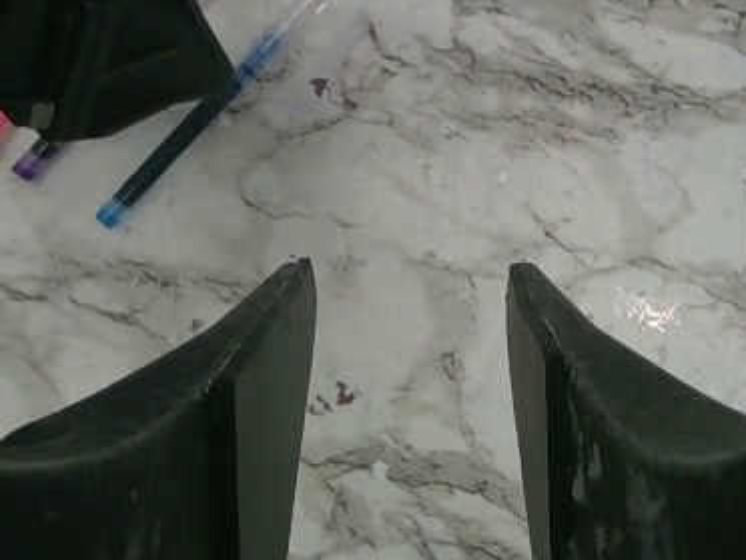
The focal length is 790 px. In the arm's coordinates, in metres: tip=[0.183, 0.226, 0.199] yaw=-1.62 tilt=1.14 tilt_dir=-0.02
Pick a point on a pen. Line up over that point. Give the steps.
Pen: at (309, 5)
Where the gripper would land: (456, 348)
Gap right in the image: about -0.065 m
Gap up in the image: about 0.154 m
Image right, in the arm's axes = (cos(yaw), sin(yaw)) = (cos(-1.62), sin(-1.62)) = (-0.049, -0.999)
Image up, in the arm's axes = (-sin(yaw), cos(yaw)) = (0.999, -0.049)
Move = gap right * image right + gap up * image up = -0.065 * (-0.049, -0.999) + 0.154 * (0.999, -0.049) = (0.157, 0.057) m
Goal = tip + move = (0.183, 0.226) + (0.157, 0.057) = (0.340, 0.283) m
Distance to move = sqrt(0.157^2 + 0.057^2) = 0.167 m
Already lined up (within 0.02 m)? 0.167 >= 0.02, so no
